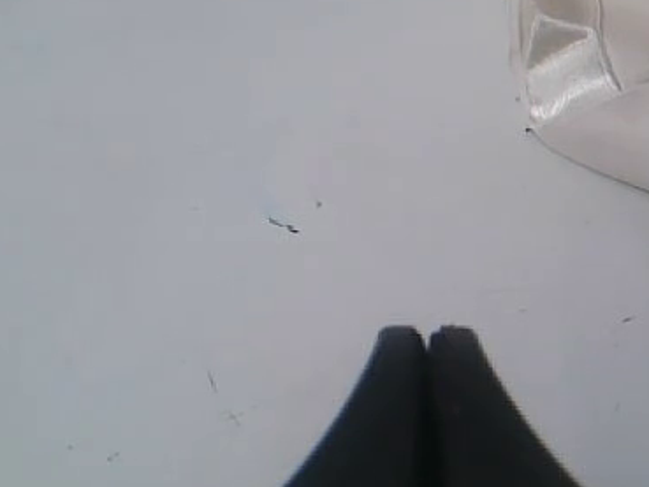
Has point column 421, row 477 got more than 20 centimeters of space between it and the camera? (yes/no)
no
does point column 167, row 150 exceed 54 centimeters in distance from the camera
(yes/no)
no
Could you work out the distance between point column 192, row 159 and point column 618, row 115? In centimetres, please. Answer in a sentence.
I'd say 16.8 centimeters.
Camera-to-point column 204, row 470 range? In centimetres, please. Answer in a sentence.
Point column 204, row 470 sits about 25.8 centimeters away.
Please report the distance between the lens and point column 618, row 115. In centimetres, please. Tell me briefly.
30.4 centimeters, roughly.
